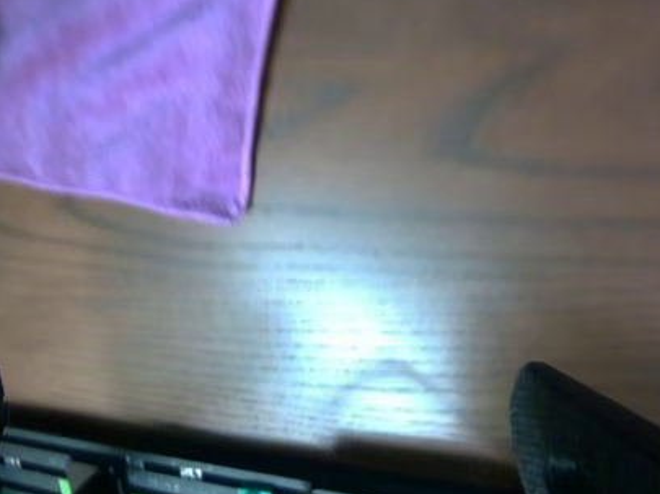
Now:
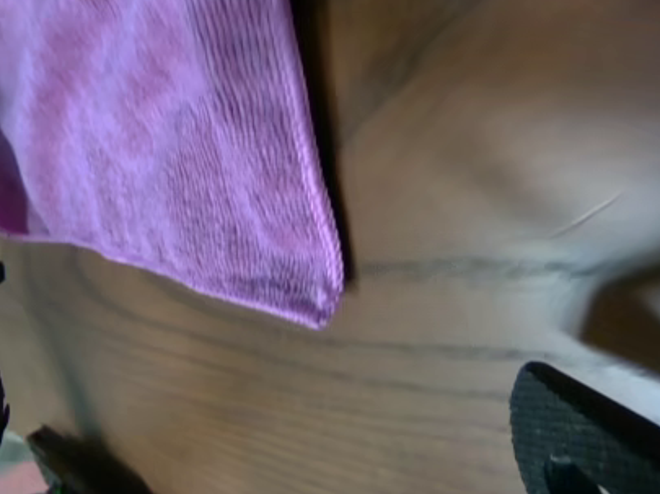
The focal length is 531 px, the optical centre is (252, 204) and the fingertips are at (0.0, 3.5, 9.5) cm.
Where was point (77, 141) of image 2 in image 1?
[41, 101]
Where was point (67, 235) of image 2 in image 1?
out of view
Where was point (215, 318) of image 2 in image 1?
[122, 234]
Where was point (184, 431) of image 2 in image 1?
[50, 325]
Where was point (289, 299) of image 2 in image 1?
[213, 210]
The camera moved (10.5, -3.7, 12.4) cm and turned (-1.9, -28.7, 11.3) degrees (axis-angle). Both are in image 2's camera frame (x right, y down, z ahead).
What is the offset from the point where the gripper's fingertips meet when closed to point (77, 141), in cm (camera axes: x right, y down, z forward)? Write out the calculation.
In image 1: (41, 101)
Lens distortion: small
Corrected for the turn = (41, 101) rotated by (1.9, 28.7, -11.3) degrees = (299, 106)
Shift in x = 299 − 77 = 222 px
Pixels from centre = 299 − 252 = 47 px
Depth = (focal length × move right − pixels from centre × move ahead) ÷ shift = (531 × 10.5 − 47 × 12.4) ÷ 222 = (5575.5 − 582.8) ÷ 222 = 4992.7 ÷ 222 = 22.5 cm
Right of the camera = (x − centre x) × depth ÷ focal length = (77 − 252) × 22.5 ÷ 531 = -7.4 cm
Down from the camera = (y − centre y) × depth ÷ focal length = (141 − 204) × 22.5 ÷ 531 = -2.7 cm
Offset = (right, down, depth) − fingertips = (-7.4, -2.7, 22.5) − (0.0, 3.5, 9.5) = (-7.4, -6.2, 13.0) cm
If I closed now, would that point be between the fingertips? no
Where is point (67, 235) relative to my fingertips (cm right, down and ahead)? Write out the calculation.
In image 1: out of view, so can't triangulate
Depth by eye ≈ 27.7 cm
Right of the camera = (x − centre x) × depth ÷ focal length = (67 − 252) × 27.7 ÷ 531 = -9.7 cm
Down from the camera = (y − centre y) × depth ÷ focal length = (235 − 204) × 27.7 ÷ 531 = 1.6 cm
Offset = (right, down, depth) − fingertips = (-9.7, 1.6, 27.7) − (0.0, 3.5, 9.5) = (-9.7, -1.9, 18.2) cm
If I closed now, would that point be between the fingertips? no
